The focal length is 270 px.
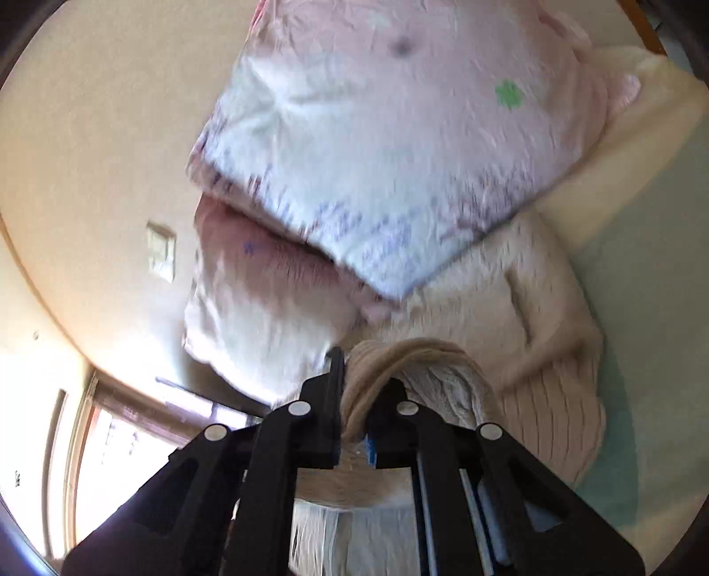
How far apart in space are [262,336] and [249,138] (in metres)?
0.311

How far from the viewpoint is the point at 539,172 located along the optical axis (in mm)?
186

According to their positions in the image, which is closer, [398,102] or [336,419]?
[336,419]

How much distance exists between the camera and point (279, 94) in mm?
188

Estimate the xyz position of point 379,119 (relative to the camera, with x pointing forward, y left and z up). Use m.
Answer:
(0.179, -0.019, 0.132)

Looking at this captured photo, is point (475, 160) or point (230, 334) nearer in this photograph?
point (475, 160)

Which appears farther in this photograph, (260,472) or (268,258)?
(268,258)

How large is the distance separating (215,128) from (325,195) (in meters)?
0.165

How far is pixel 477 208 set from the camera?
0.233 m

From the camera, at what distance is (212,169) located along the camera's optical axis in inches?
11.90

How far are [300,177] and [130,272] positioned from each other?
1.944ft

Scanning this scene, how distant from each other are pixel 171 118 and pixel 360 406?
17.75 inches

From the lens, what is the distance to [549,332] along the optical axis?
0.177 meters

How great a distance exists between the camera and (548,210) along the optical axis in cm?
20.8

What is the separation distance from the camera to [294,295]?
38.5 centimetres

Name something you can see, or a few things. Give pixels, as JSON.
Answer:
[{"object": "window", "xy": [111, 443]}]

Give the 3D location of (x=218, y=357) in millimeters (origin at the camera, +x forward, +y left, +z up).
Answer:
(476, 266, -132)

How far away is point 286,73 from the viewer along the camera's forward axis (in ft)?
0.553
